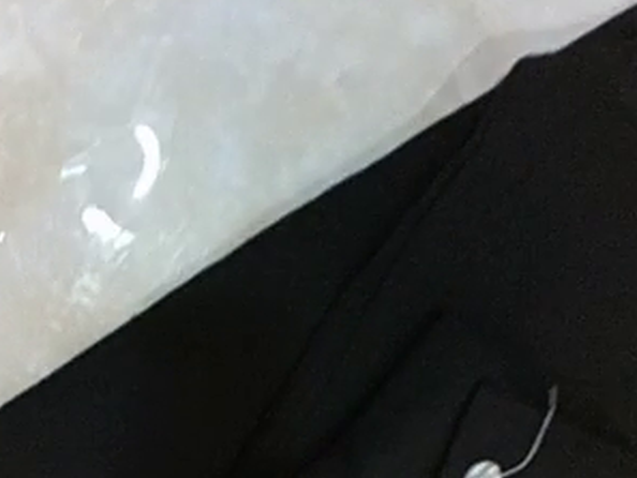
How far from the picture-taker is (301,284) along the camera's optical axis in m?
0.204

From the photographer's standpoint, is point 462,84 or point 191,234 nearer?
point 191,234

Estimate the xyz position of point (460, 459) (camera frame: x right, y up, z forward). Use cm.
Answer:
(4.3, -6.5, 20.8)

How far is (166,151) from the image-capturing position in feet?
0.666

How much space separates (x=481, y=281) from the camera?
21.4 centimetres

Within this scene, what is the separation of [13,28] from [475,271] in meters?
0.154

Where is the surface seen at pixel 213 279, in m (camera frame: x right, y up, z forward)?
(-0.029, -0.011, 0.199)

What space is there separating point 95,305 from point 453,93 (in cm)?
12.5

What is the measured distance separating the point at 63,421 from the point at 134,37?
0.366 feet

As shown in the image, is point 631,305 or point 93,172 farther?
point 631,305

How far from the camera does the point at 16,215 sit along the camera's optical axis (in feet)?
0.632

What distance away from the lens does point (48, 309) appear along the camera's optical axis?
0.193m

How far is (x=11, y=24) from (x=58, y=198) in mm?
55

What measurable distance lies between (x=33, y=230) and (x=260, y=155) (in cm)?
6.8

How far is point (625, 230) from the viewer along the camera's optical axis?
0.224 meters

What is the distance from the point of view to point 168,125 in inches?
8.02

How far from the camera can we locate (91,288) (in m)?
0.196

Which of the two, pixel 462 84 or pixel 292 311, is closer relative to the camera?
pixel 292 311

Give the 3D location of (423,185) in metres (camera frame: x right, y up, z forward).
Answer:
(0.031, 0.016, 0.213)

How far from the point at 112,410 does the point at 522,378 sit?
121 mm

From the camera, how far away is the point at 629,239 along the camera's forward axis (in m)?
0.224
